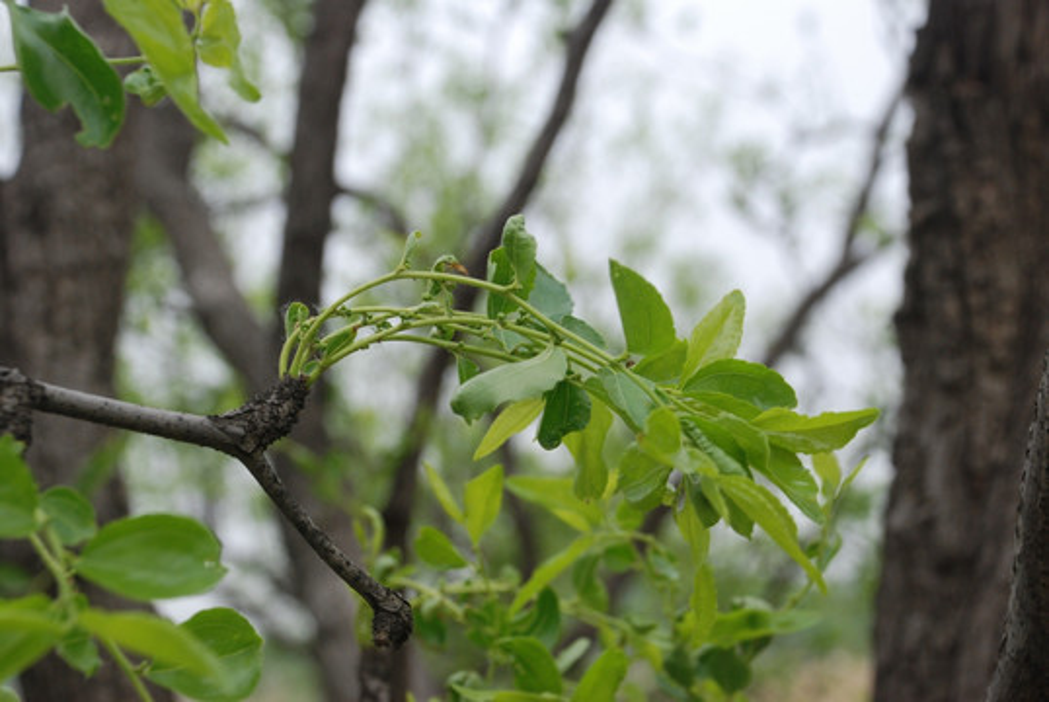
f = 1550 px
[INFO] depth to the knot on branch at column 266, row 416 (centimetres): 42.6
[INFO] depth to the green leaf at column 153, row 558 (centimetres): 36.8
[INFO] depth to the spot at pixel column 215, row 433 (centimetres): 41.7
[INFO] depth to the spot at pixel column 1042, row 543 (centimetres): 46.1
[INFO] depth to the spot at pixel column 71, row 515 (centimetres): 38.7
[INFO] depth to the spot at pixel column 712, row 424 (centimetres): 42.3
